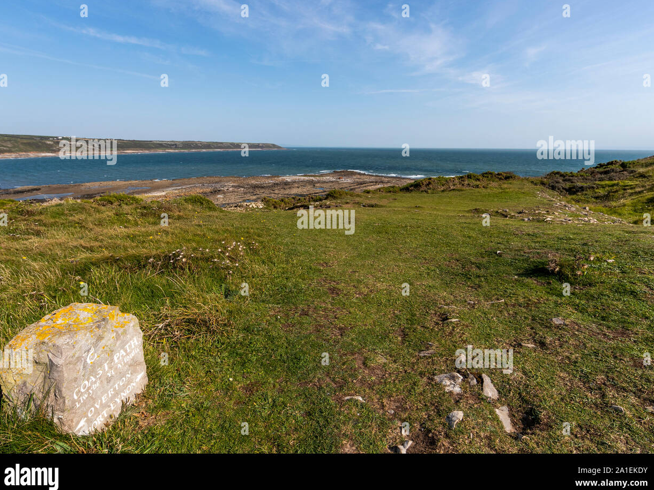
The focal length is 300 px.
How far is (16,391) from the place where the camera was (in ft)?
12.0

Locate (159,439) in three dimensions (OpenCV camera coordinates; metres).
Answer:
(-2.22, 2.58, 3.99)

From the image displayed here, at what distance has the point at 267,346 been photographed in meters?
6.28

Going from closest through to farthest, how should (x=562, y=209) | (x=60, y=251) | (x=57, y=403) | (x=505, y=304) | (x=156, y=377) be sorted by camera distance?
(x=57, y=403)
(x=156, y=377)
(x=505, y=304)
(x=60, y=251)
(x=562, y=209)

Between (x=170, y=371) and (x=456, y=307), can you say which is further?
(x=456, y=307)

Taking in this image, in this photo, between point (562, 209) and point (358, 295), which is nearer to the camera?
point (358, 295)

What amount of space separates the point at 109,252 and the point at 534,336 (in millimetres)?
12234

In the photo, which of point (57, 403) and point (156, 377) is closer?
point (57, 403)

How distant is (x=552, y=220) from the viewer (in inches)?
715

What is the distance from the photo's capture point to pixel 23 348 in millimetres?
3603

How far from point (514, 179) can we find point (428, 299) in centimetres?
4476

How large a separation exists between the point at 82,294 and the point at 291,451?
6368mm

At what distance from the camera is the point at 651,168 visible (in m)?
39.0

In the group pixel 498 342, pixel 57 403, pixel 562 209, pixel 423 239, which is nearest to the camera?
pixel 57 403

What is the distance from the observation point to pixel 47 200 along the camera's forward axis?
4649cm

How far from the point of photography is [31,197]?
1941 inches

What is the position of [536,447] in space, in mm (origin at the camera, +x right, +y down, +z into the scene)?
(2693, 2610, 3893)

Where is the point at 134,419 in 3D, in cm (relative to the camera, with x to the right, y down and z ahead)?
(-267, 242, 418)

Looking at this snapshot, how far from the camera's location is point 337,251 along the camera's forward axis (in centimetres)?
1284

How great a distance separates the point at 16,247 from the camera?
1112 cm

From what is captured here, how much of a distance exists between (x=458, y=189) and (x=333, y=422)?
1424 inches

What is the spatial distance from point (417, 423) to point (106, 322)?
461 cm

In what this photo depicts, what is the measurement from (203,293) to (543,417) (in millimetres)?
7154
